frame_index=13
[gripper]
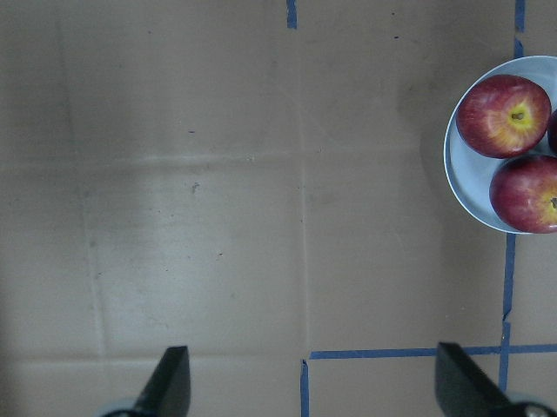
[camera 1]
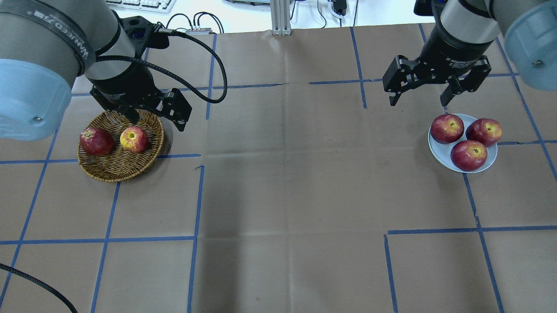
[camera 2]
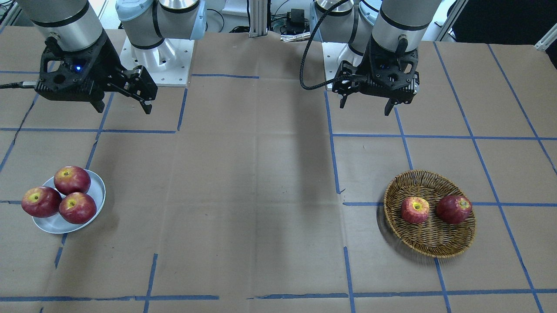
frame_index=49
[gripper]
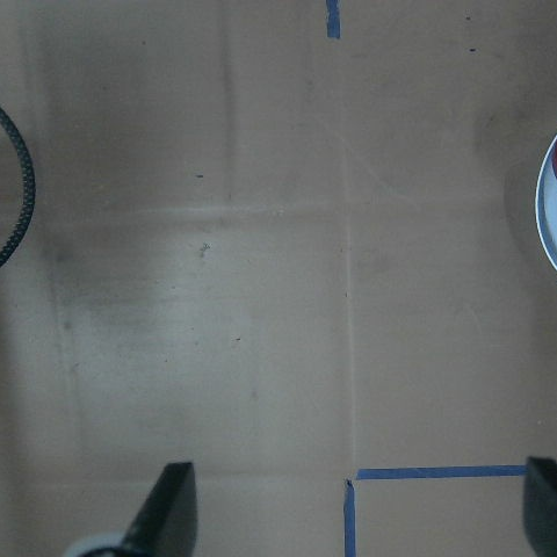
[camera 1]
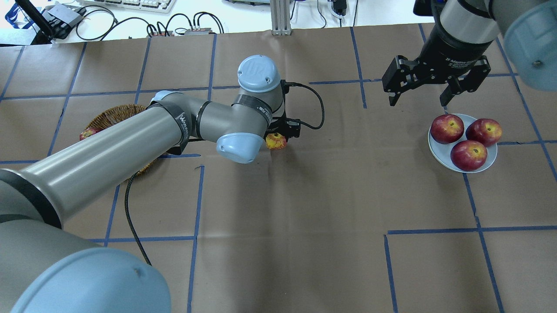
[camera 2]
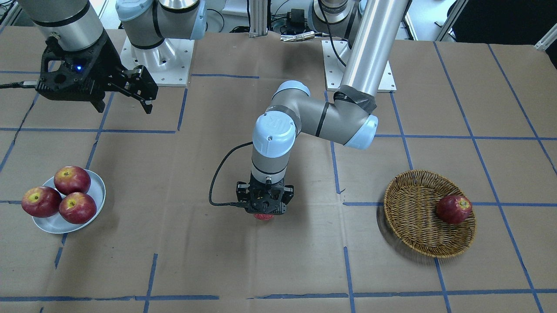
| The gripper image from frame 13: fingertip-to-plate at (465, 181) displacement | Right: 7.2 inches, then up: 2.3 inches, then forward: 11.0 inches. |
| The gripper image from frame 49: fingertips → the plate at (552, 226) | 13.2 inches. |
